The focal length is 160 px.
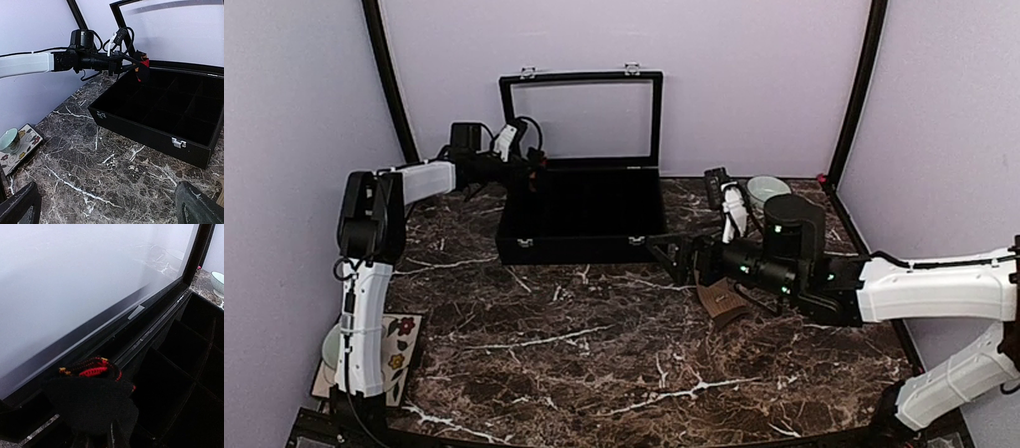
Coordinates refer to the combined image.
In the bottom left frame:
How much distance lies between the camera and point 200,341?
0.22 meters

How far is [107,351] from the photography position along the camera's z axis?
0.506 ft

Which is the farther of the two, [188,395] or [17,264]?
[188,395]

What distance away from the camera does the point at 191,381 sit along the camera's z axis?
6.87 inches

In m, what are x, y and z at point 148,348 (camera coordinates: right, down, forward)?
(0.045, 0.016, 0.193)

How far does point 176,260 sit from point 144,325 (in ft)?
0.96

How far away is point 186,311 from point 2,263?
28.7 centimetres

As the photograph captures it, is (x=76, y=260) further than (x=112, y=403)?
Yes

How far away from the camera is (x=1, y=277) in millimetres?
84

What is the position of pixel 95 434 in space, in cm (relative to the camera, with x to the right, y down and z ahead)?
(-0.7, 4.7, 6.7)

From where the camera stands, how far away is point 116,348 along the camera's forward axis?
0.16 meters

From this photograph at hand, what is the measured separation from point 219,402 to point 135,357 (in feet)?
0.41

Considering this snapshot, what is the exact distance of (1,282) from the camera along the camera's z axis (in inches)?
3.38

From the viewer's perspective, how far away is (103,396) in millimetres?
65

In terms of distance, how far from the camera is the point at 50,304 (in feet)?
0.45

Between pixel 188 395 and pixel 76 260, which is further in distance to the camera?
pixel 188 395

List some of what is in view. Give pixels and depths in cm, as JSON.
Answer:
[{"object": "black argyle sock", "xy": [91, 383], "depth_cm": 6.3}]

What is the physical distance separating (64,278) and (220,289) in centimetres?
49.2
